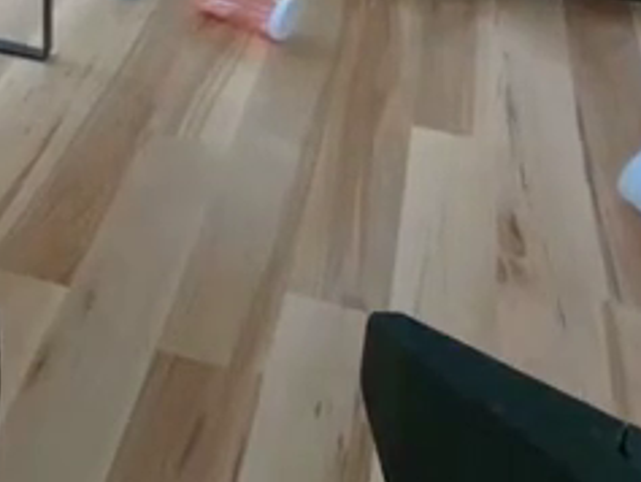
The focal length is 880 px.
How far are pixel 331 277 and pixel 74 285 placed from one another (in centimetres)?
11.2

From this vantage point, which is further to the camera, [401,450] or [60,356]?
[60,356]

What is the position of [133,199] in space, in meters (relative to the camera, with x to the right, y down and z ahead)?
(-0.088, -0.020, 0.405)

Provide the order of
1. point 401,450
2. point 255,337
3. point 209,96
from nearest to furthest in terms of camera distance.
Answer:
point 401,450 < point 255,337 < point 209,96

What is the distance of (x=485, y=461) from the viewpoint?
0.085 meters

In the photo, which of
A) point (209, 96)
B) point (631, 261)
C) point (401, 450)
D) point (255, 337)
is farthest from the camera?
point (209, 96)

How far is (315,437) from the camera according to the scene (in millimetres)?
332

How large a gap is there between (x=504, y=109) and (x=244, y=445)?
272 millimetres

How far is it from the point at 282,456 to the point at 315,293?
0.273ft

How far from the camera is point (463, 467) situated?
8.8cm

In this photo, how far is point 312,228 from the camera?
0.413 meters

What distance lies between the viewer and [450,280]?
0.407 metres

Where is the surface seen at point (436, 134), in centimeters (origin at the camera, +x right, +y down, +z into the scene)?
(5.8, -5.7, 48.5)

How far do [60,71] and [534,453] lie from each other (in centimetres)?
43.5

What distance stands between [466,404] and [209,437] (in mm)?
246

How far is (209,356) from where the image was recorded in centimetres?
34.8

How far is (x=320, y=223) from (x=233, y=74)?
124mm

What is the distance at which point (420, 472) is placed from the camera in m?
0.097

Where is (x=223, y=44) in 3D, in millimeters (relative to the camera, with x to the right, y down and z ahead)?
(-58, -116, 516)

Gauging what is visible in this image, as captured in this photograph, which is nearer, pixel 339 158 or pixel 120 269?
pixel 120 269

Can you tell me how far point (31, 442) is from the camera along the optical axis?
30.2 centimetres

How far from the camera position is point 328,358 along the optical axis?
1.182 ft

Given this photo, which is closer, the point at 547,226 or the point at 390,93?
the point at 547,226
